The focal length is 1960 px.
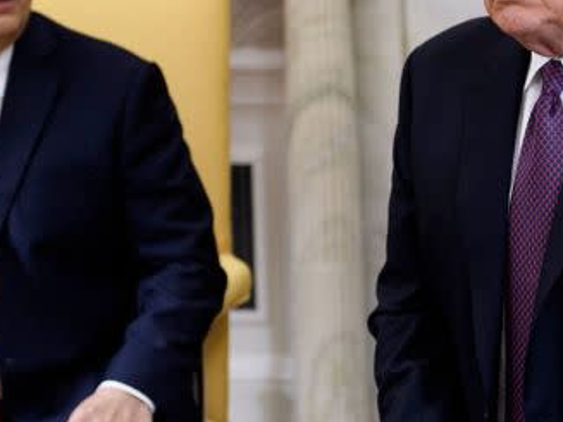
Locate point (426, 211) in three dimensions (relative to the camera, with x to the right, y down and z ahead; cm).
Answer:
(18, 0, 242)

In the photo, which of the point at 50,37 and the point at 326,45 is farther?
the point at 326,45

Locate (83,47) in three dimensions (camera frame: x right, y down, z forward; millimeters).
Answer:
(-295, -244, 2928)

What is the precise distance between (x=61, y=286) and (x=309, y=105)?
165cm

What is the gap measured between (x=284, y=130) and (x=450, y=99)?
2267 mm

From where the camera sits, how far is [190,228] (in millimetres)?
2836

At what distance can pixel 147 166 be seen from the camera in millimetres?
2849

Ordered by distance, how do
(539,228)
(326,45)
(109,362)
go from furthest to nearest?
(326,45), (109,362), (539,228)

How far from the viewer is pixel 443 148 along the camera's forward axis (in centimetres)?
240

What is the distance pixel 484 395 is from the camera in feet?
7.58

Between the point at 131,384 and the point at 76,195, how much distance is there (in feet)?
1.00

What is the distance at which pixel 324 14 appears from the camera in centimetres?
436

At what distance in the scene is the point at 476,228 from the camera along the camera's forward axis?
2318 mm

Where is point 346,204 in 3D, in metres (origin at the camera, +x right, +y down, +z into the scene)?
(0.15, -0.02, 4.44)

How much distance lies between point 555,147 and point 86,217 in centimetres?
82

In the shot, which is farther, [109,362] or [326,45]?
[326,45]

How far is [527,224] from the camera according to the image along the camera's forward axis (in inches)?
90.3

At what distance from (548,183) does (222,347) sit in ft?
3.01

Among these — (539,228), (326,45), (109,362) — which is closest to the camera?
(539,228)

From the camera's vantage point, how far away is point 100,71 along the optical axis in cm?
289

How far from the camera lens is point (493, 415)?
2.33 m

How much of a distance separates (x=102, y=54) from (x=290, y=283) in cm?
190

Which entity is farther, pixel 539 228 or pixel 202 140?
pixel 202 140
